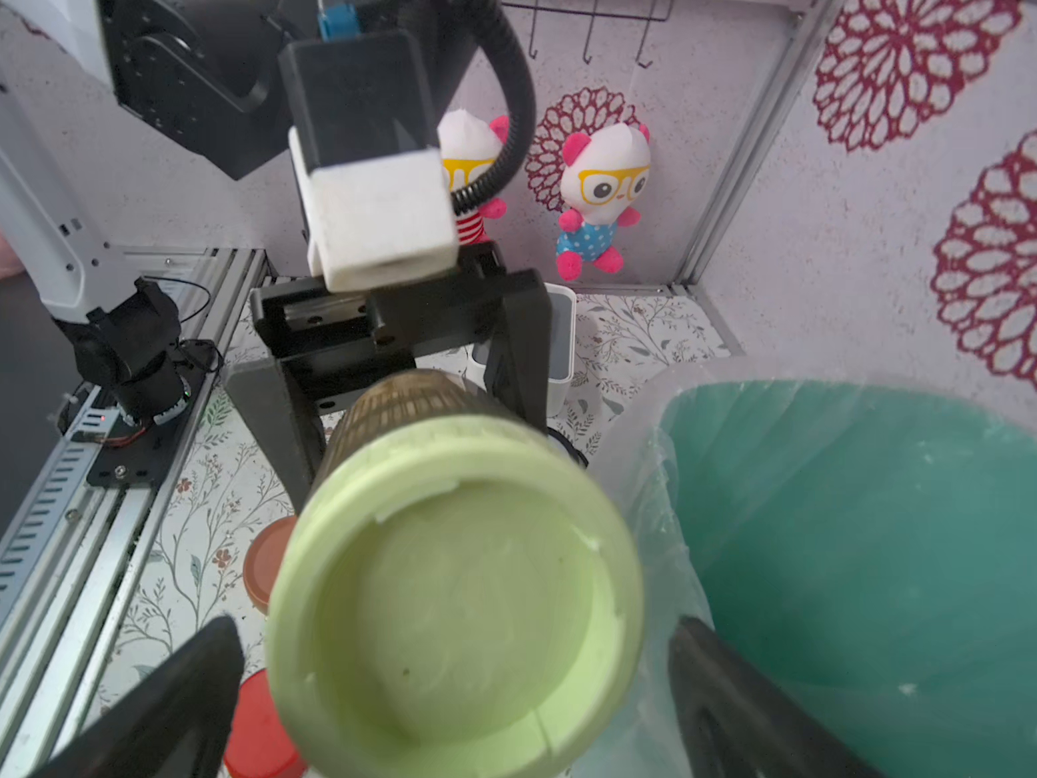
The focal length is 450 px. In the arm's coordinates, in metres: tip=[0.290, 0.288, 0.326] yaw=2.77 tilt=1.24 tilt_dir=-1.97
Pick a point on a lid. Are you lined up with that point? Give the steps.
Lid: pixel (460, 623)
Spot straight below the gripper: (459, 646)
Gap right in the picture ≈ -0.001 m
Gap up in the picture ≈ 0.000 m
Picture right, in the arm's axes = (cos(yaw), sin(yaw)) = (cos(2.77), sin(2.77)) = (-0.932, 0.363)
Picture up, in the arm's axes = (-sin(yaw), cos(yaw)) = (-0.363, -0.932)
Move = gap right * picture right + gap up * picture up = -0.001 * (-0.932, 0.363) + 0.000 * (-0.363, -0.932) = (0.001, 0.000) m
Goal = tip + move = (0.290, 0.288) + (0.001, 0.000) = (0.291, 0.288) m
Distance to move = sqrt(0.001^2 + 0.000^2) = 0.001 m
Lined up (within 0.02 m)? 0.001 < 0.02, so yes
